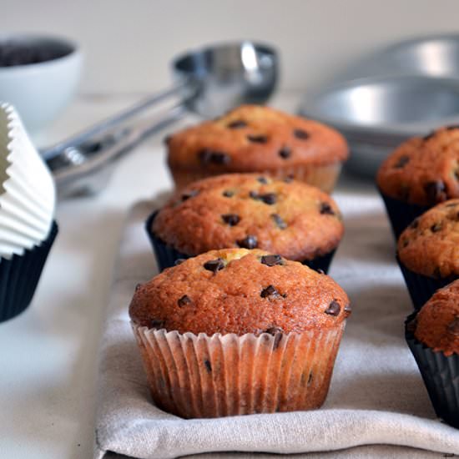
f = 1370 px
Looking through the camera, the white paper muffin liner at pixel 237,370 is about 425 mm away.
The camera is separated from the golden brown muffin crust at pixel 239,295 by 431 mm.
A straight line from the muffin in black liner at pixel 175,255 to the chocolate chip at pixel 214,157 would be 84 mm long.
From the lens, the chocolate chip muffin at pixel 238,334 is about 421 mm away.
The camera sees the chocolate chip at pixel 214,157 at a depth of 583 mm.
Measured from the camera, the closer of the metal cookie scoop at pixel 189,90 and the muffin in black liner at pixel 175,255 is the muffin in black liner.
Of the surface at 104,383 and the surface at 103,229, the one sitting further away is the surface at 103,229.
